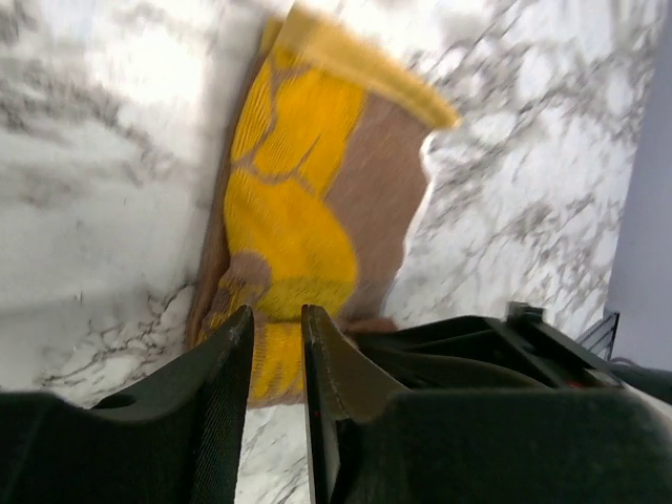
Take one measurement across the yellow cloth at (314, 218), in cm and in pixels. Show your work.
Real size ≈ 17.2 cm
Edges: (255, 406), (370, 42)
Size in the image = √((370 − 255)² + (406 − 42)²) = 382 px
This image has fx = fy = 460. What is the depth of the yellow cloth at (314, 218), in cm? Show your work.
Distance from the camera = focal length × real size ÷ size in the image = 460 × 17.2 ÷ 382 = 20.7 cm
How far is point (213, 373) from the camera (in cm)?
8.8
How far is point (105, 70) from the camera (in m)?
0.160
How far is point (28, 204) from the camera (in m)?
0.153
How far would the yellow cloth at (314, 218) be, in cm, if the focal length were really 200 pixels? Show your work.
Distance from the camera = focal length × real size ÷ size in the image = 200 × 17.2 ÷ 382 = 9.0 cm
